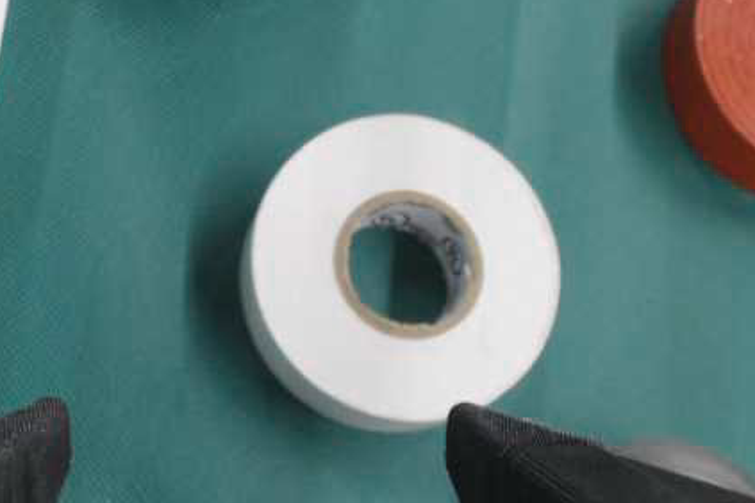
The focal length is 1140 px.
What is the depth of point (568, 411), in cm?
28.7
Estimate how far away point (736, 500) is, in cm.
11.2
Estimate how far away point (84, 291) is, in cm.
27.1
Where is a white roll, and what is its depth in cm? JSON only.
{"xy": [418, 175], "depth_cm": 27.3}
